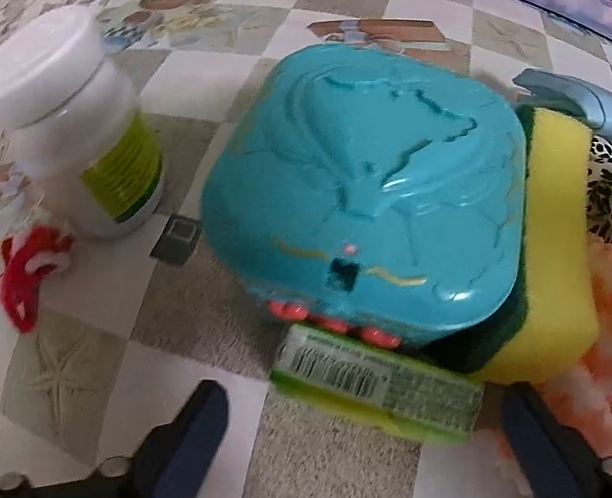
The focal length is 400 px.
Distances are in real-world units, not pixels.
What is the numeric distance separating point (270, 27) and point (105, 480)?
27.3 cm

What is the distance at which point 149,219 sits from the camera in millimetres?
187

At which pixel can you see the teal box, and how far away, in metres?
(363, 198), 0.088 metres

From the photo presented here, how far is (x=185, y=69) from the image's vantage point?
9.18 inches

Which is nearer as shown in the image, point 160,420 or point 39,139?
point 39,139

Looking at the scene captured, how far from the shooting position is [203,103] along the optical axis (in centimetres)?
21.9

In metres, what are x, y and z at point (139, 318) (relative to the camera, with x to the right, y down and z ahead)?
(-0.075, 0.029, 0.166)

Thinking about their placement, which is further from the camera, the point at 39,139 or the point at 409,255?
the point at 39,139

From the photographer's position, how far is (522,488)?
0.422ft

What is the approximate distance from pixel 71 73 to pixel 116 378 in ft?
0.401

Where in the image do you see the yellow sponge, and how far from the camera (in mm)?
[555,254], 100 mm

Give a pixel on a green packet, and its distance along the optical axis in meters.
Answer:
(373, 385), 0.109 meters

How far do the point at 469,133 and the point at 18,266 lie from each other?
19.1cm

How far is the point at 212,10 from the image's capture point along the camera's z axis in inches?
10.37

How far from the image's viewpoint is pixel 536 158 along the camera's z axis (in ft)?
0.375

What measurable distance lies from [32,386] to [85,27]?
0.511ft

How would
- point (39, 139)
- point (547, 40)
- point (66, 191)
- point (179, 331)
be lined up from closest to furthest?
point (39, 139)
point (66, 191)
point (179, 331)
point (547, 40)

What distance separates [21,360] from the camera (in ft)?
0.516

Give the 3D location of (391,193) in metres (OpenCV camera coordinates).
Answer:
(0.019, -0.013, 0.088)

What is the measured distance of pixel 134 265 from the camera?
17.7 cm
